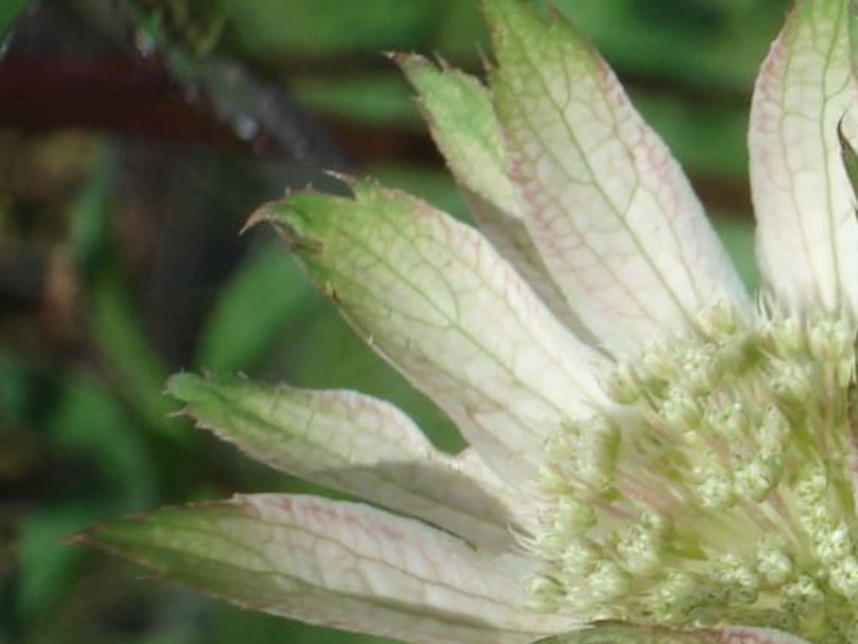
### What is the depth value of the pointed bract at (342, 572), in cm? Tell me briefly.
The distance between the lens and the pointed bract at (342, 572) is 7.4 cm.

